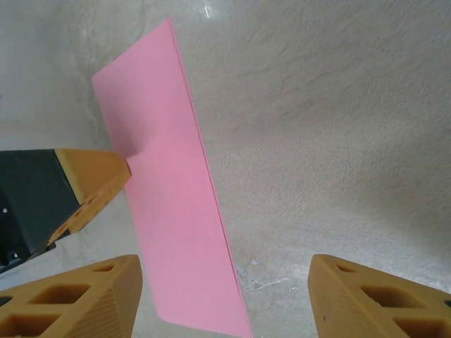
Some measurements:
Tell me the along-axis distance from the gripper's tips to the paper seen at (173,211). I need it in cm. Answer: 8.9 cm
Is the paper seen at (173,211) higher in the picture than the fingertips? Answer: yes
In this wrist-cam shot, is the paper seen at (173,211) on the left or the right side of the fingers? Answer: left
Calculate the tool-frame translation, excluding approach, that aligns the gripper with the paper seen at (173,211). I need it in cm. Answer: left: 3.7 cm; down: 4.1 cm
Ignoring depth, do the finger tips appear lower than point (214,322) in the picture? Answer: no
